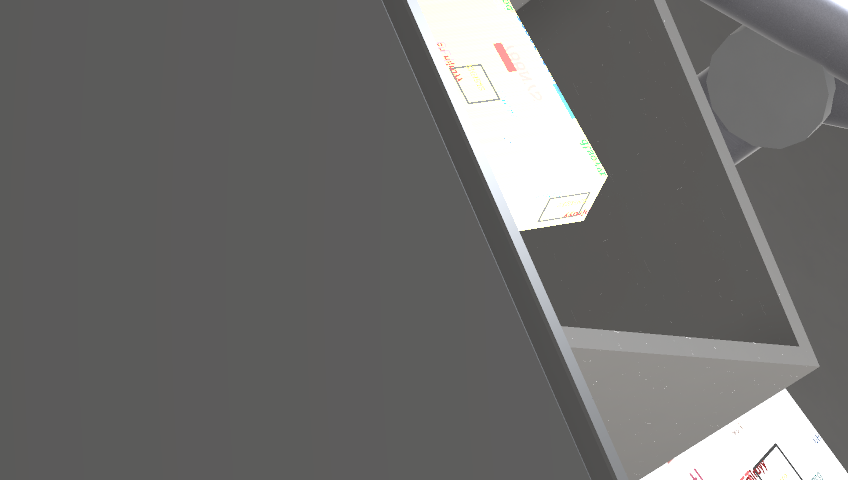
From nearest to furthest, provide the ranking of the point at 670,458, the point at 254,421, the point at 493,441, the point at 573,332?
the point at 493,441, the point at 254,421, the point at 573,332, the point at 670,458

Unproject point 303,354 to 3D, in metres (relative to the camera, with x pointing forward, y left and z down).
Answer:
(1.047, 0.044, 0.042)

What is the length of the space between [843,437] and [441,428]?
255.6 cm

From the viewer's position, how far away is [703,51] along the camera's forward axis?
376.0 cm

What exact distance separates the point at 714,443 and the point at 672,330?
270mm

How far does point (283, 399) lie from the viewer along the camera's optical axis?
3.456 feet

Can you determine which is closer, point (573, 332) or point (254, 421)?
point (254, 421)

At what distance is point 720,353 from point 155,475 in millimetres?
490

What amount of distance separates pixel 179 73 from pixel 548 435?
0.218 meters

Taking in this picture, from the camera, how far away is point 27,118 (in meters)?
1.143

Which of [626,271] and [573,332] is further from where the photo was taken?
[626,271]

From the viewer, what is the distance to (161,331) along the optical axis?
3.589ft

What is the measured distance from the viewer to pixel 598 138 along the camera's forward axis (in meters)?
1.678

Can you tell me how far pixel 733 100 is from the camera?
71.49 inches

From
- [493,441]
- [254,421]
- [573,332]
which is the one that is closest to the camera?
[493,441]

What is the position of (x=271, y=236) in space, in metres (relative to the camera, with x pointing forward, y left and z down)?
(1.058, 0.056, -0.001)

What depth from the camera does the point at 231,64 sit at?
3.515 feet

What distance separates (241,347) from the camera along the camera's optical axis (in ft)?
3.501

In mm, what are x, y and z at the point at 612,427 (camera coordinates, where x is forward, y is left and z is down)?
(1552, -101, 101)

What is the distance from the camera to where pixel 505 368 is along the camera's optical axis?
3.238ft

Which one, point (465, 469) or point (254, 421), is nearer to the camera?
point (465, 469)

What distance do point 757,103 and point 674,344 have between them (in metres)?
0.362

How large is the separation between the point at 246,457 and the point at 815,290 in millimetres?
2637
